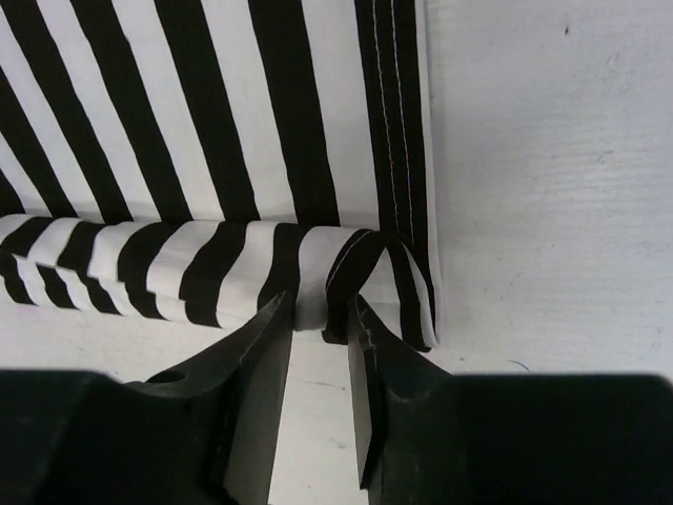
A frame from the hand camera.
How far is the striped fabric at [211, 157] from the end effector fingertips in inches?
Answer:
3.4 in.
